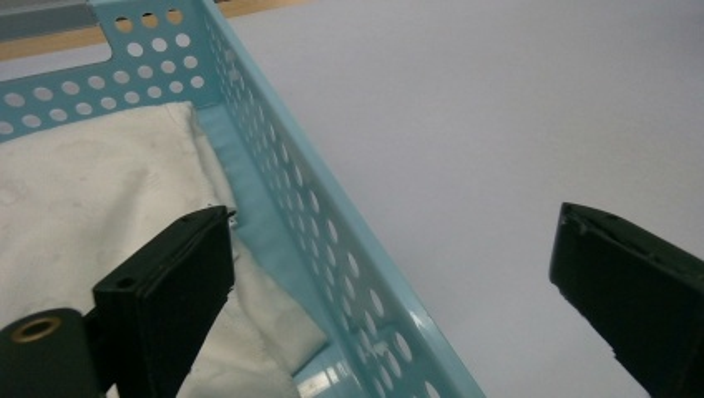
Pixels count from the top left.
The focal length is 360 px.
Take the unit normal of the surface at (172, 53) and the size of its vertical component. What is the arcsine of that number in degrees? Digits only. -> 5
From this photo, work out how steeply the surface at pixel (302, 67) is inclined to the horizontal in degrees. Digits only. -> 0
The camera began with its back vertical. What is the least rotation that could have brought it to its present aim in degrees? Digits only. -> 51
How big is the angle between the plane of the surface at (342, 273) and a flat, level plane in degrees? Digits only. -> 86
